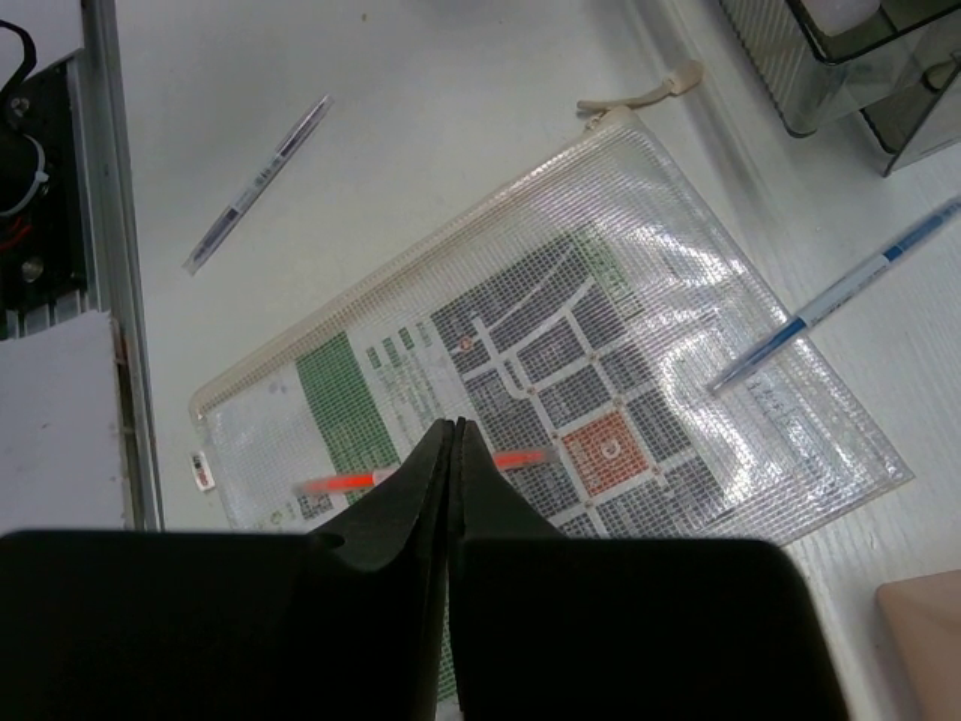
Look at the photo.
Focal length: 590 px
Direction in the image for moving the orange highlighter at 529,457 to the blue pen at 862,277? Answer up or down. up
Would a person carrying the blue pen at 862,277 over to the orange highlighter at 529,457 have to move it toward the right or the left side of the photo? left
